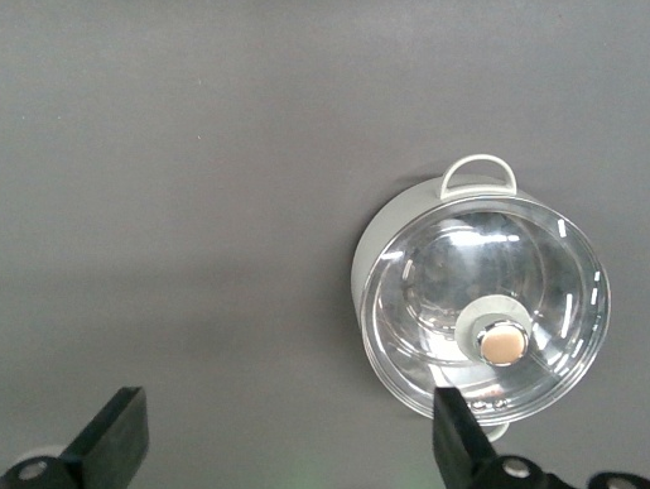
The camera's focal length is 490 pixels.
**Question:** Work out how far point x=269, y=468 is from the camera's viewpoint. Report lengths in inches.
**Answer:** I'd say 27.0 inches.

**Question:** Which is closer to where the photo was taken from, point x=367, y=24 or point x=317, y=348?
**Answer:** Point x=367, y=24 is nearer.

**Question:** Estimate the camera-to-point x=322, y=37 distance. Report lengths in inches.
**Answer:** Roughly 21.1 inches from the viewpoint.

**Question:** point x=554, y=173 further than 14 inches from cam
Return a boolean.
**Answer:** true

